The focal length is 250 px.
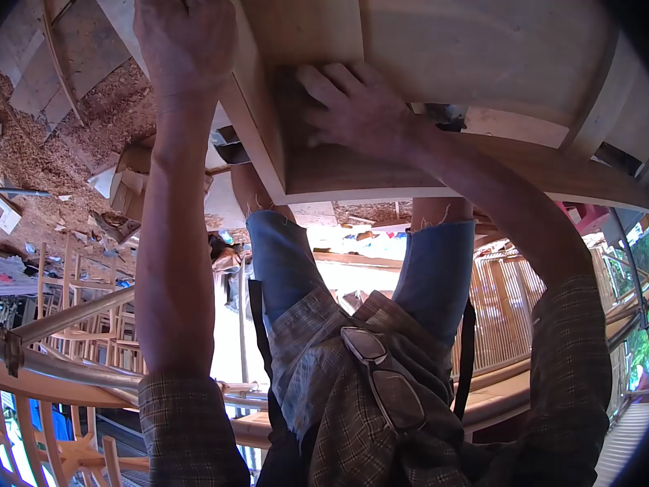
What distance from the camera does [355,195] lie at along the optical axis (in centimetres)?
27.0

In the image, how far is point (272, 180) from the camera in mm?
246

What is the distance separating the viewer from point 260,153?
20.9 cm

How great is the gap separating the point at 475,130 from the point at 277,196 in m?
0.739

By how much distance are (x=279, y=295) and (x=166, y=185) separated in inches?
11.82

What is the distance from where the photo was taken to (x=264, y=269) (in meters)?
0.416

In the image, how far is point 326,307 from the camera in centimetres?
38.4

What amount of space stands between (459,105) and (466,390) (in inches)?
16.75

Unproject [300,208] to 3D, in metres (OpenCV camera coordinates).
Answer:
(-0.111, -0.165, 1.161)

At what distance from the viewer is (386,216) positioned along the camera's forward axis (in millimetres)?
1240

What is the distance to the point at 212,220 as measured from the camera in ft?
4.076

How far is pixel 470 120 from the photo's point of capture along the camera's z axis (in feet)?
2.051

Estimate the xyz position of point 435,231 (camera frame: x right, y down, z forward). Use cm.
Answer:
(15.6, -1.8, 32.5)

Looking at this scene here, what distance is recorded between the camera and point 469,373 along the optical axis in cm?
31.1

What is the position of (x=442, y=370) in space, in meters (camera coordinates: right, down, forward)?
(0.193, 0.201, 0.330)
